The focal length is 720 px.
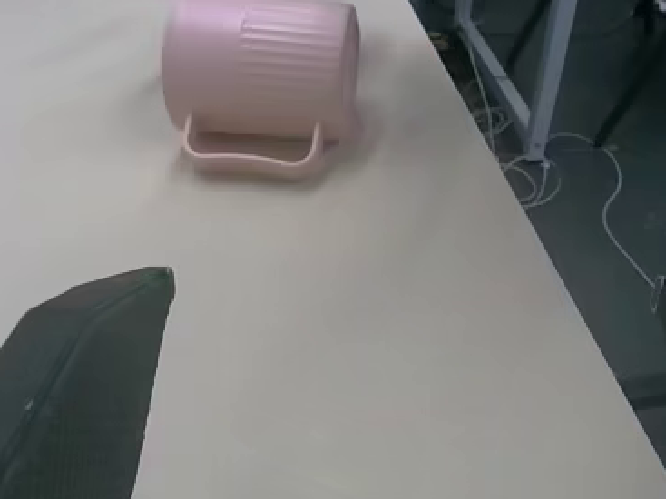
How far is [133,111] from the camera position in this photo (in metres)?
0.47

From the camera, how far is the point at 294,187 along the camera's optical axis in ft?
1.32

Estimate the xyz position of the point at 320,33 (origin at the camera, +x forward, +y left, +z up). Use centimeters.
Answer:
(37.5, 0.6, 11.3)

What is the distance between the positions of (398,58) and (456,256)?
0.20m

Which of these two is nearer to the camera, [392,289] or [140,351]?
[140,351]

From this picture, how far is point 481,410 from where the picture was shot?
28.6cm

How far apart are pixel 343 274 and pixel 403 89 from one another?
178 mm

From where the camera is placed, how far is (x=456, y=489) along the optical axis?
261 millimetres

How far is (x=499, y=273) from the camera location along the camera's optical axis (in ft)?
1.14

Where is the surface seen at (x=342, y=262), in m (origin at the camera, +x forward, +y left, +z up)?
(0.356, -0.005, -0.006)

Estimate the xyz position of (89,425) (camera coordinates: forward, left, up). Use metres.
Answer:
(0.073, 0.024, -0.018)

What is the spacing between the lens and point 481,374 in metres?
0.30

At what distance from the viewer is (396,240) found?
366 mm

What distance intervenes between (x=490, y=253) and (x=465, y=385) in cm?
8.6

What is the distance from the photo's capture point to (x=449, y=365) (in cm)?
30.5

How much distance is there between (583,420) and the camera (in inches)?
11.12

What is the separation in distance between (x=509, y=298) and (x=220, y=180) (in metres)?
0.18

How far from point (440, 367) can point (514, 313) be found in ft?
0.16

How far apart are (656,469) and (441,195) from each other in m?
0.18

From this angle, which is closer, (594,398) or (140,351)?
(140,351)
